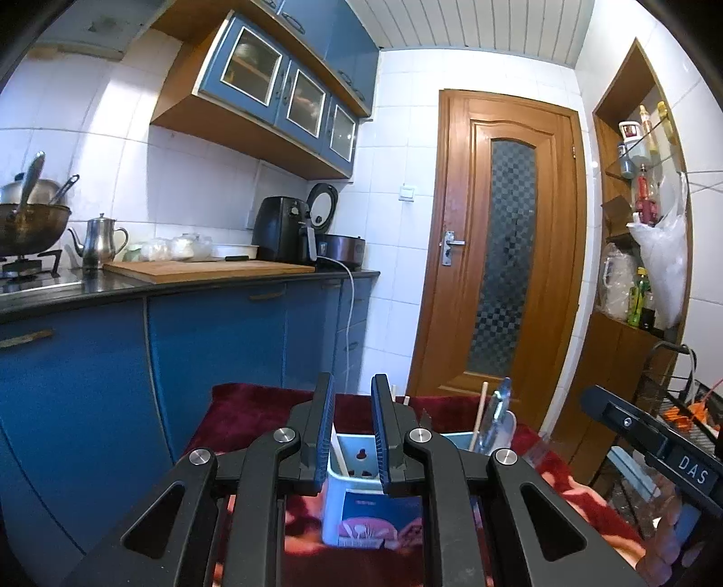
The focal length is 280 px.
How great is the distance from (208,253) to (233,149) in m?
0.560

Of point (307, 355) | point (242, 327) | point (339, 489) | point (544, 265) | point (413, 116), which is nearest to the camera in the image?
point (339, 489)

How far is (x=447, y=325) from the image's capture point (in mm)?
1402

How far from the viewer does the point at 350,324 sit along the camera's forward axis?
1.374 meters

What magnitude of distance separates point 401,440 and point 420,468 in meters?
0.012

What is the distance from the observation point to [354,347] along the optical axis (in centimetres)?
146.1

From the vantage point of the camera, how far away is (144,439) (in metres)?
0.419

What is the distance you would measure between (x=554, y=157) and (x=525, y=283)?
737 millimetres

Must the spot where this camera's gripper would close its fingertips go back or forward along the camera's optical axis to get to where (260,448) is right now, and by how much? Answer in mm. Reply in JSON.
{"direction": "back", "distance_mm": 61}

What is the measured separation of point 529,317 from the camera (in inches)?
48.77

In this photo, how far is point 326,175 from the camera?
1.474m

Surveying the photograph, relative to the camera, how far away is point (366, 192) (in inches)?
58.98

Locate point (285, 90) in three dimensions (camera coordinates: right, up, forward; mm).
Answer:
(-277, 864, 824)

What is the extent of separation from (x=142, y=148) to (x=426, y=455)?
1139 millimetres

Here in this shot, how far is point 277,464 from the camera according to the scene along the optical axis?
65 mm

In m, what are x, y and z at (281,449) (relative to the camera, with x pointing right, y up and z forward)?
(-0.021, -0.040, 0.070)

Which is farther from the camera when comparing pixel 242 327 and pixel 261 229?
pixel 261 229

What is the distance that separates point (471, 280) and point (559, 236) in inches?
21.73

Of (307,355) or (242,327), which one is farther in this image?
(307,355)

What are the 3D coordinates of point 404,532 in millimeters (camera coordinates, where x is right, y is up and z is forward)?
(44, -202, 189)

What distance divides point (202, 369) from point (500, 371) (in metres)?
1.381

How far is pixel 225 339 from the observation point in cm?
63.5

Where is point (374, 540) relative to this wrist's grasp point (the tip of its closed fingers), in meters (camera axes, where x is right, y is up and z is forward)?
(0.018, -0.183, 0.064)

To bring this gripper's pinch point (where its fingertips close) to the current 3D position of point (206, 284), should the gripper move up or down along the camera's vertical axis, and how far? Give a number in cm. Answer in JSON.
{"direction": "up", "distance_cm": 8.8}

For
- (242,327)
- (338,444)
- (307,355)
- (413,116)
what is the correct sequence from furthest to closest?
(413,116) > (307,355) > (242,327) > (338,444)

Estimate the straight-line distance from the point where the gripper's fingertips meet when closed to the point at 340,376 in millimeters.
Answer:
1269

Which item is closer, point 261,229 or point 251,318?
point 251,318
